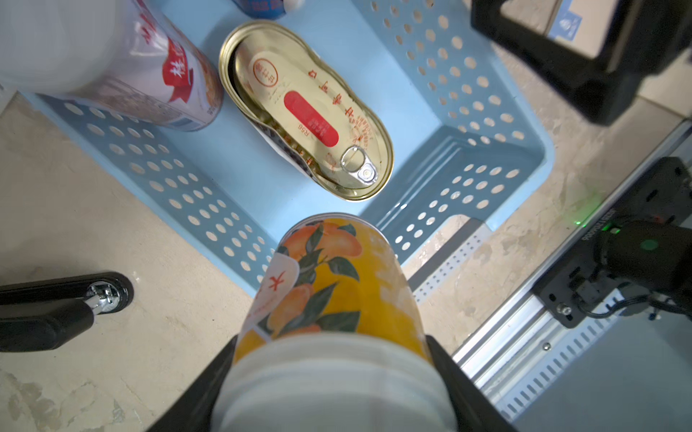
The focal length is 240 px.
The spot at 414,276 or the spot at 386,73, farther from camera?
spot at 386,73

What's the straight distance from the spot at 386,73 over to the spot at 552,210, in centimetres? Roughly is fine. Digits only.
23

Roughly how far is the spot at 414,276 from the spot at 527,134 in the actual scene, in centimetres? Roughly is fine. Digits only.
12

